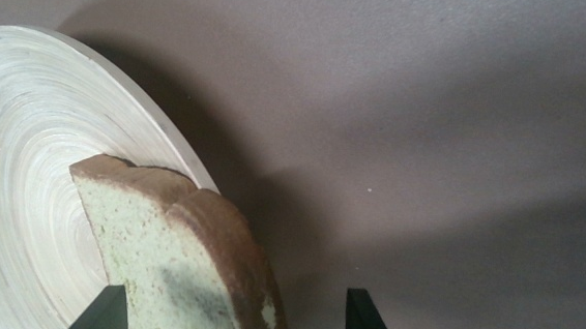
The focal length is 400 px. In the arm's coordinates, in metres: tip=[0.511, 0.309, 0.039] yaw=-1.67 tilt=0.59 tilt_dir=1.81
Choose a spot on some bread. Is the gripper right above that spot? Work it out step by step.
Bread: at (205, 306)
Spot straight below the gripper: (240, 301)
Offset right in the image ≈ -0.004 m
Offset up in the image ≈ 0.008 m
Image right, in the arm's axes = (cos(yaw), sin(yaw)) = (cos(-1.67), sin(-1.67)) = (-0.099, -0.995)
Image up, in the arm's axes = (-sin(yaw), cos(yaw)) = (0.995, -0.099)
Move = offset right × image right + offset up × image up = -0.004 × (-0.099, -0.995) + 0.008 × (0.995, -0.099) = (0.008, 0.003) m
Goal = tip + move = (0.511, 0.309) + (0.008, 0.003) = (0.519, 0.312) m
Distance to move = √(0.008² + 0.003²) = 0.009 m
Lined up (within 0.02 m)? 0.009 < 0.02, so yes
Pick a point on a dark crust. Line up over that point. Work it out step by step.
Dark crust: at (203, 210)
Spot straight below the gripper: (240, 301)
Offset right in the image ≈ -0.006 m
Offset up in the image ≈ 0.044 m
Image right, in the arm's axes = (cos(yaw), sin(yaw)) = (cos(-1.67), sin(-1.67)) = (-0.099, -0.995)
Image up, in the arm's axes = (-sin(yaw), cos(yaw)) = (0.995, -0.099)
Move = offset right × image right + offset up × image up = -0.006 × (-0.099, -0.995) + 0.044 × (0.995, -0.099) = (0.044, 0.002) m
Goal = tip + move = (0.511, 0.309) + (0.044, 0.002) = (0.555, 0.311) m
Distance to move = √(0.044² + 0.002²) = 0.044 m
Lined up before the move (within 0.02 m)? 0.044 ≥ 0.02, so no
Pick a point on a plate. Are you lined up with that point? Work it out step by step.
Plate: at (30, 102)
Spot straight below the gripper: (240, 301)
Offset right in the image ≈ -0.167 m
Offset up in the image ≈ 0.065 m
Image right, in the arm's axes = (cos(yaw), sin(yaw)) = (cos(-1.67), sin(-1.67)) = (-0.099, -0.995)
Image up, in the arm's axes = (-sin(yaw), cos(yaw)) = (0.995, -0.099)
Move = offset right × image right + offset up × image up = -0.167 × (-0.099, -0.995) + 0.065 × (0.995, -0.099) = (0.081, 0.160) m
Goal = tip + move = (0.511, 0.309) + (0.081, 0.160) = (0.592, 0.469) m
Distance to move = √(0.081² + 0.160²) = 0.179 m
Lined up (within 0.02 m)? 0.179 ≥ 0.02, so no
